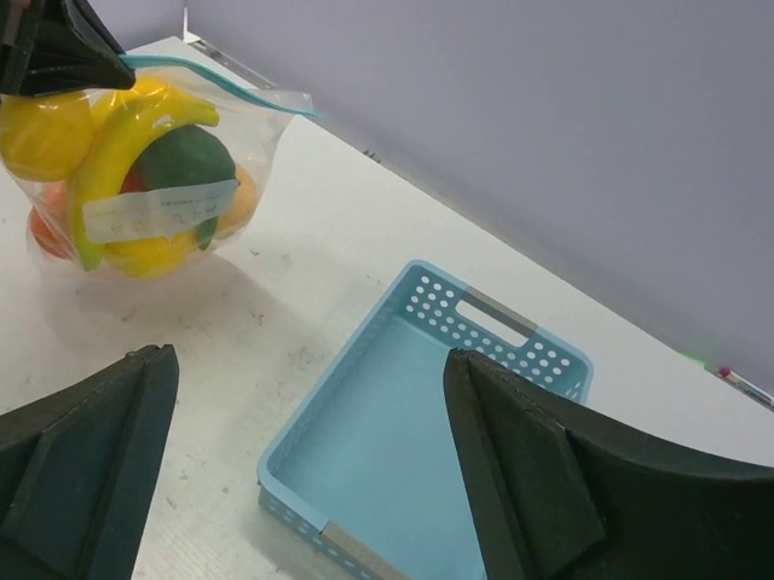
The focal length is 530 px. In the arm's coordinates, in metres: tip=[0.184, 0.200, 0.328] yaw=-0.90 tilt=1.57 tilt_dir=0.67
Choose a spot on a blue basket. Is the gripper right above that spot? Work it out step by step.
Blue basket: at (359, 476)
Going straight down, the gripper lands: below the image
Gap right in the image ≈ 0.106 m
Gap up in the image ≈ 0.095 m
Image right, in the arm's axes = (cos(yaw), sin(yaw)) = (cos(-0.90), sin(-0.90)) = (0.622, -0.783)
Image up, in the arm's axes = (-sin(yaw), cos(yaw)) = (0.783, 0.622)
Move = gap right × image right + gap up × image up = 0.106 × (0.622, -0.783) + 0.095 × (0.783, 0.622) = (0.140, -0.024) m
New position = tip + move = (0.184, 0.200) + (0.140, -0.024) = (0.324, 0.176) m
Distance to move = √(0.140² + (-0.024)²) = 0.142 m
Lined up (within 0.02 m)? 0.142 ≥ 0.02, so no
